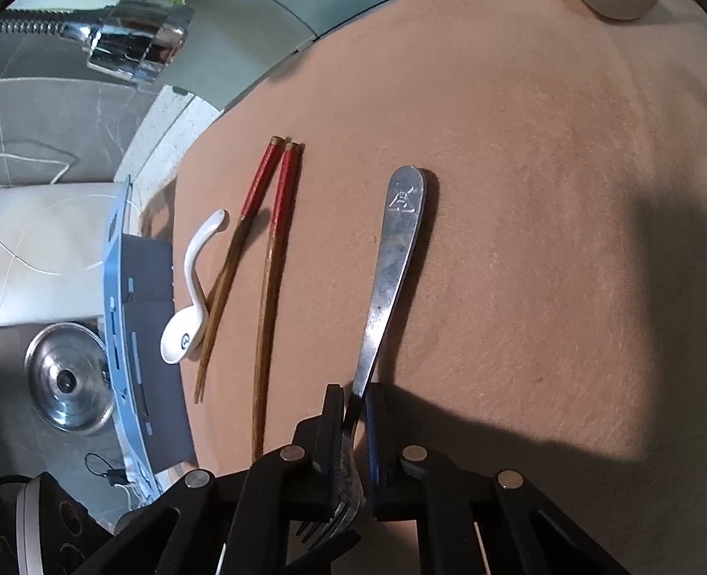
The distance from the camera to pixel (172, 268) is 0.293 meters.
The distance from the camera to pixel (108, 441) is 0.600 meters.
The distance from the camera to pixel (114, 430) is 0.626 meters.
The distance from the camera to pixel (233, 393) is 0.188 meters.
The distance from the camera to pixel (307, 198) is 0.140 meters.
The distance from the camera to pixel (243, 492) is 0.058 meters.
